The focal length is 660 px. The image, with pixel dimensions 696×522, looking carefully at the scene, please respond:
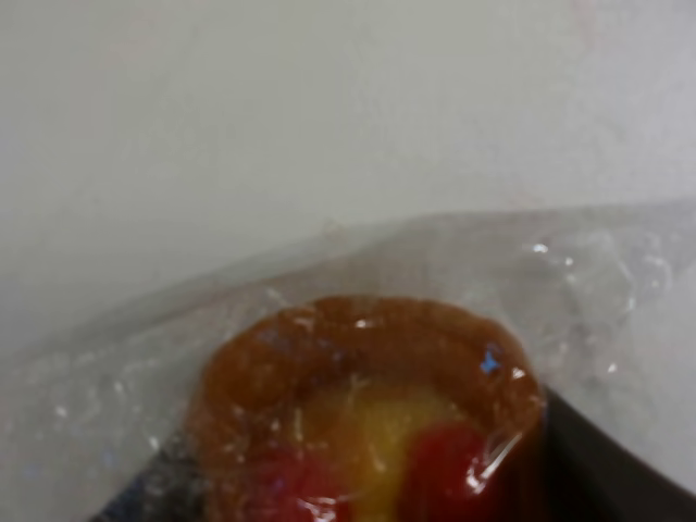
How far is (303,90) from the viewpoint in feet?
0.441

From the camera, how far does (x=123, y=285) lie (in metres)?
0.135

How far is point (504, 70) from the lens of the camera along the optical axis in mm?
139

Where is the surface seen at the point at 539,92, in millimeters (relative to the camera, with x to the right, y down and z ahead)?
(39, -36, 140)

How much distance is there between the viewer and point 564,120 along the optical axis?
140mm

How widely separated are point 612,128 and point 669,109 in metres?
0.013

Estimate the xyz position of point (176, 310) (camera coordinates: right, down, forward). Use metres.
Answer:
(-0.037, 0.009, 0.136)

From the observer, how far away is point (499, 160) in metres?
0.140

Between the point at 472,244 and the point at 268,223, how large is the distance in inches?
1.73

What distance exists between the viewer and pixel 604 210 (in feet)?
0.464

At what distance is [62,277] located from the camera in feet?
0.439

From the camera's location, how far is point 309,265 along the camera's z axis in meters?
0.138

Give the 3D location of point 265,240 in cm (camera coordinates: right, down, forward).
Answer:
(-1.8, -0.5, 13.6)

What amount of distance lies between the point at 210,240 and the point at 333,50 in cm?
4.6

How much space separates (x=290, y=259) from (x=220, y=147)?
0.088 ft

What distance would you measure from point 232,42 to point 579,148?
75 millimetres

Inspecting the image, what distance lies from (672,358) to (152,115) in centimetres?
12.0

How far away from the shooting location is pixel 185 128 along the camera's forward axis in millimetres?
133
